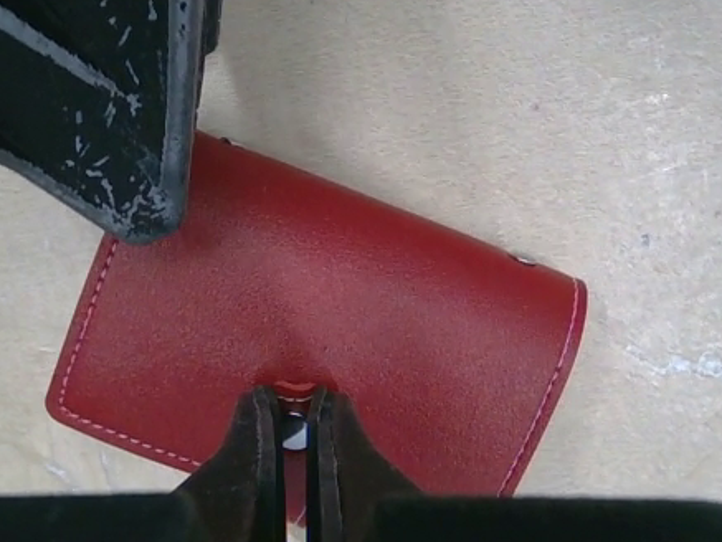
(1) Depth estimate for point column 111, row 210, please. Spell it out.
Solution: twelve centimetres
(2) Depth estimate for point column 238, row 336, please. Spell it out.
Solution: fifteen centimetres
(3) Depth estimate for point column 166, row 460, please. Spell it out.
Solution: sixteen centimetres
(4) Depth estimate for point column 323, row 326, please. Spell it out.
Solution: fifteen centimetres
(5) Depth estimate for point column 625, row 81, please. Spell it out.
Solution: seventeen centimetres
